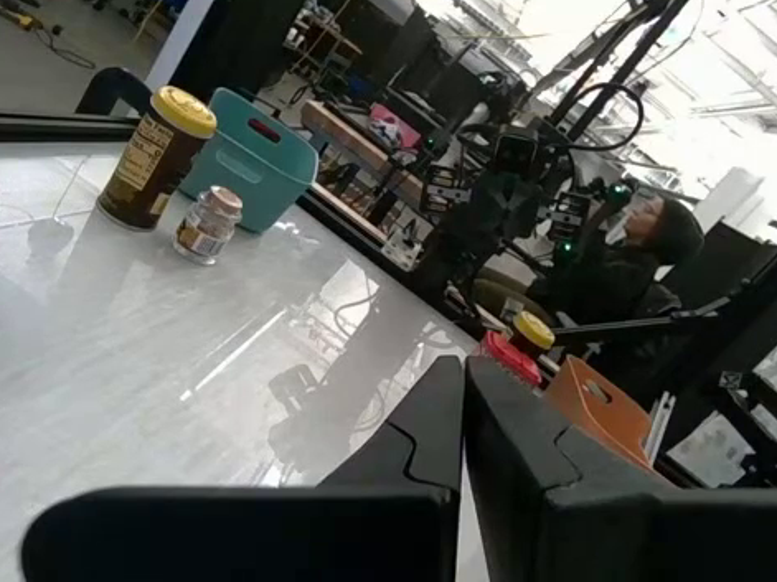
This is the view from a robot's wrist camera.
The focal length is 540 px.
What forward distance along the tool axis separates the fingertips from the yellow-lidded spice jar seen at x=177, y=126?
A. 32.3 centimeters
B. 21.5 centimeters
A

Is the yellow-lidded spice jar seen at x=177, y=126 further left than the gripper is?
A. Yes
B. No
A

